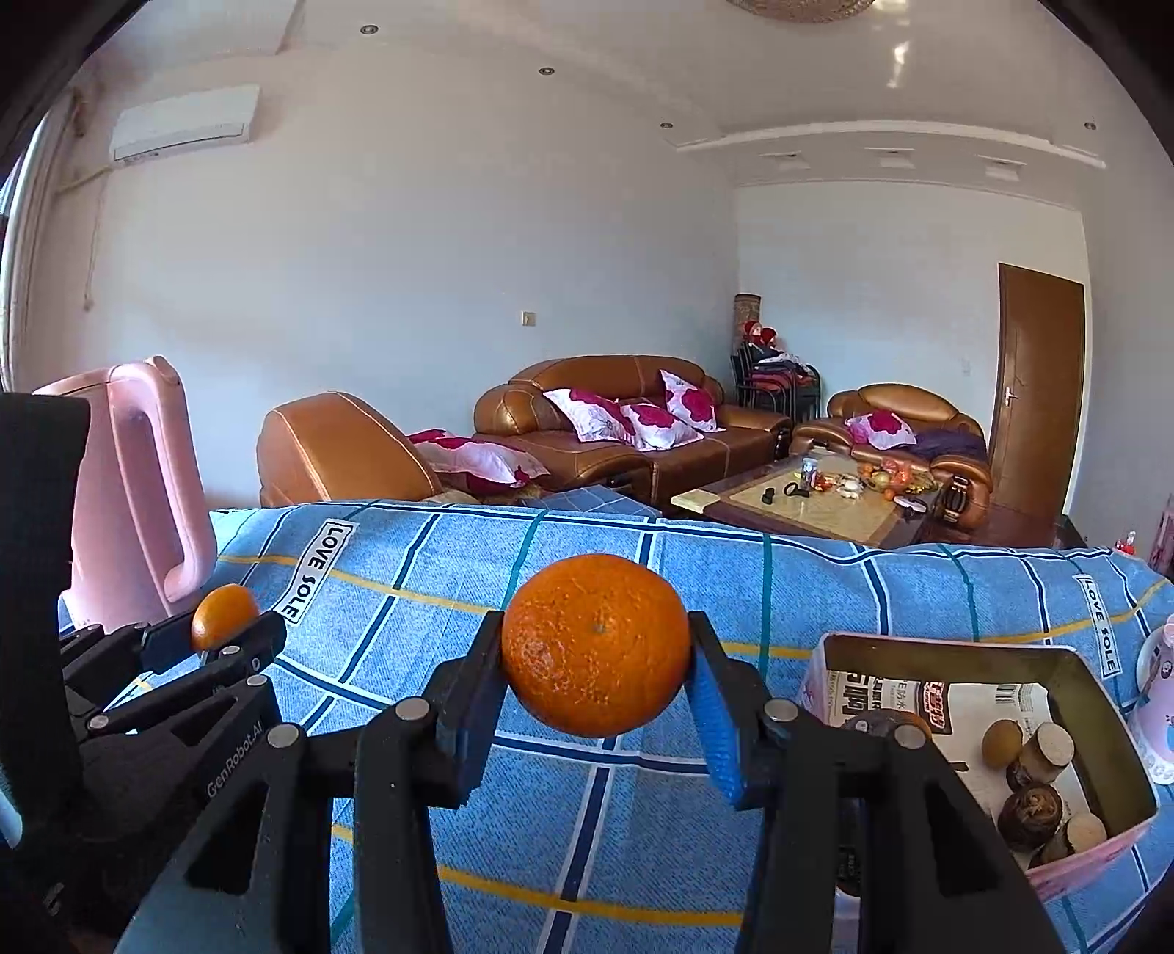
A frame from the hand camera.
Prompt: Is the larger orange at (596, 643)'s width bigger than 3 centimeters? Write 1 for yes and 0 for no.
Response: 1

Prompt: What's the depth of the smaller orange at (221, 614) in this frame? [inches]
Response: The smaller orange at (221, 614) sits about 5.1 inches away.

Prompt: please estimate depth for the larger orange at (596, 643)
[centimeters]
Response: Maybe 9.1 centimeters.

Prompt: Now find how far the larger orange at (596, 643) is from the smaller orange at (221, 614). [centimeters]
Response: 15.4 centimeters

